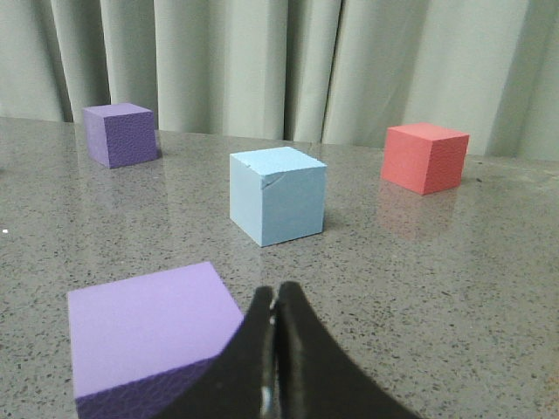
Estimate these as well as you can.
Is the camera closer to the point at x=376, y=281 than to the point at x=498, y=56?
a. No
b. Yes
b. Yes
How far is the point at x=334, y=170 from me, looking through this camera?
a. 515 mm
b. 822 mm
a. 515 mm
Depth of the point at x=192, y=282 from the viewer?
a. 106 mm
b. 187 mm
b. 187 mm
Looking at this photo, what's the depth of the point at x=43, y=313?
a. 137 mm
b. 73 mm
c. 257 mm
c. 257 mm
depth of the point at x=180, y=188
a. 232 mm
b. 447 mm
b. 447 mm
